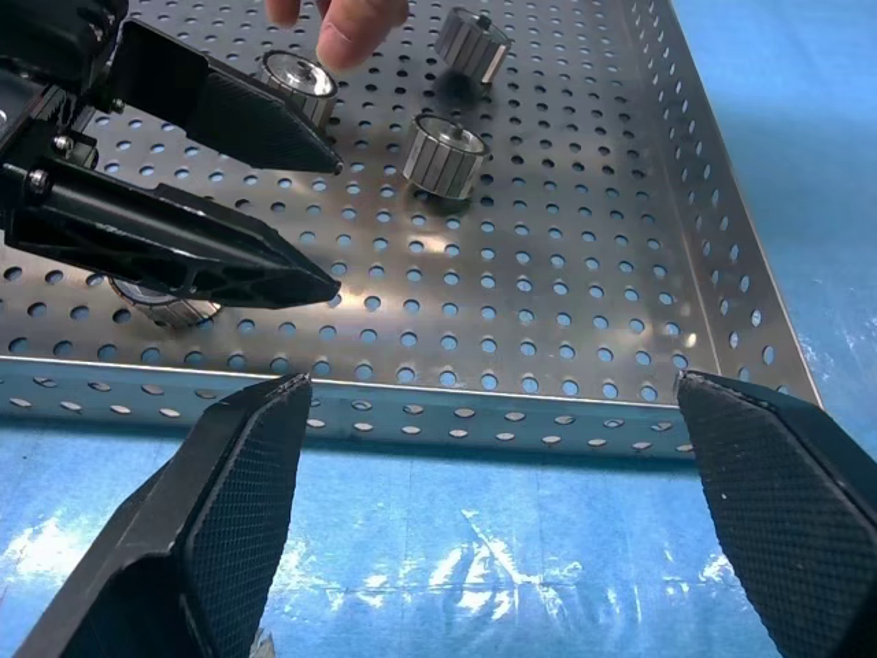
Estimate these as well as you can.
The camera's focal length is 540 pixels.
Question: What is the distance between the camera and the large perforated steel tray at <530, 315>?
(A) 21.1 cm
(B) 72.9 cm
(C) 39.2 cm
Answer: A

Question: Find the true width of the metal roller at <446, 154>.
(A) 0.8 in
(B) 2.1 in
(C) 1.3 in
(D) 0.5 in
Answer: C

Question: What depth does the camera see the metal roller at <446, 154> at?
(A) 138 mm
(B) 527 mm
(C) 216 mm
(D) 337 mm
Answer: C

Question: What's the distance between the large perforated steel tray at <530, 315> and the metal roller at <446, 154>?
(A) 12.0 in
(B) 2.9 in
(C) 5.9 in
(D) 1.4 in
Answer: B

